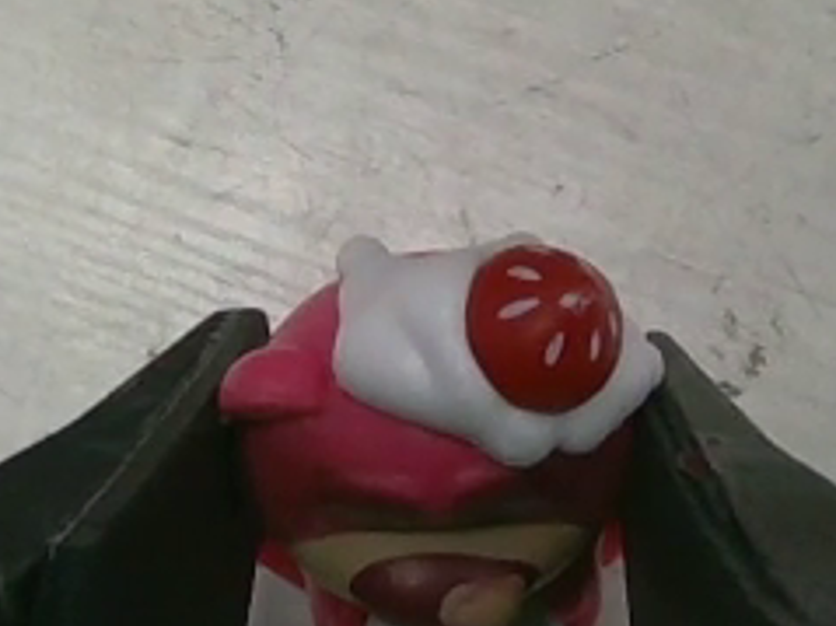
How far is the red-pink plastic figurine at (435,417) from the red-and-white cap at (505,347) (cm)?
about 0.9 centimeters
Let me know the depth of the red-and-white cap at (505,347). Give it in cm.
about 11.1 centimeters
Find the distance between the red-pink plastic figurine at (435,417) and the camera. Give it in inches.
about 4.5 inches
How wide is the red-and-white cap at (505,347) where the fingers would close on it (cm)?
about 1.8 centimeters
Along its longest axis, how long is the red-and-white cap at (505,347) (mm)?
about 29 millimeters
